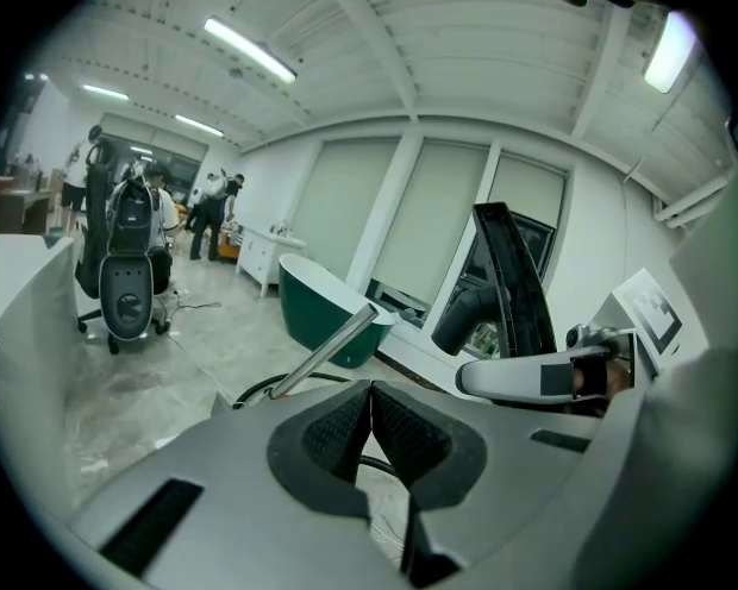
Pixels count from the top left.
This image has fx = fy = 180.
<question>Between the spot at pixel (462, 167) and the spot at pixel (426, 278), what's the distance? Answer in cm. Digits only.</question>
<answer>128.8</answer>
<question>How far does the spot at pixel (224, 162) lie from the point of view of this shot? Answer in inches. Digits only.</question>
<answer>132.2</answer>
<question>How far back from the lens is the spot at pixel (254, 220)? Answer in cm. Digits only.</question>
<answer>298.5</answer>
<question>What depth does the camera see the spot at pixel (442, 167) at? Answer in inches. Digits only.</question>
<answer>64.2</answer>
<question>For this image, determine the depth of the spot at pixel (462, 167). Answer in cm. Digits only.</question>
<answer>153.6</answer>
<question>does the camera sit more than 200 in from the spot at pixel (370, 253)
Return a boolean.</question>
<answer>false</answer>
